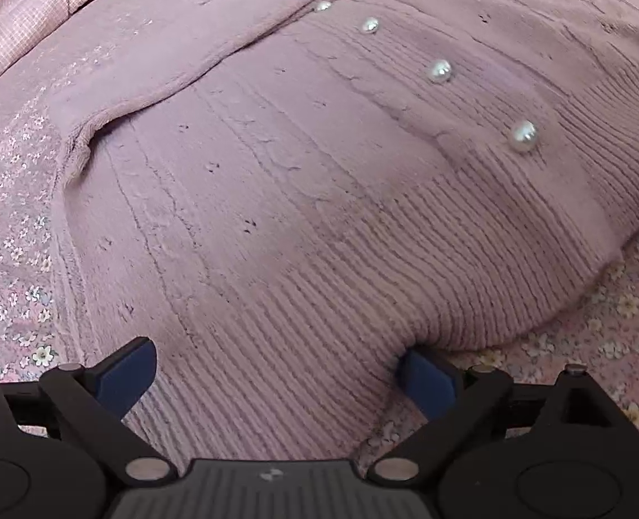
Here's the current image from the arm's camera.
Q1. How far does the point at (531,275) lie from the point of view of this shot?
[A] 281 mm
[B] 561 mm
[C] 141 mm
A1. [C] 141 mm

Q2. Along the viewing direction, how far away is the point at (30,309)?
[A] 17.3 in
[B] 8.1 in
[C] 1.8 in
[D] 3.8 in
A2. [B] 8.1 in

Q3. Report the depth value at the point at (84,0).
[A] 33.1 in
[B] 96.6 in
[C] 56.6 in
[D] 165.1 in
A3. [A] 33.1 in

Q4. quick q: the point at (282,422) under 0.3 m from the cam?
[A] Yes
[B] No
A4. [A] Yes

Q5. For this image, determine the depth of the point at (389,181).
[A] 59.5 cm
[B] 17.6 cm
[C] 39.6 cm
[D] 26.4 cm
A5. [B] 17.6 cm

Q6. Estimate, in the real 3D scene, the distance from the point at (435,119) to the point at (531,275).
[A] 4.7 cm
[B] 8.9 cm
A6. [B] 8.9 cm

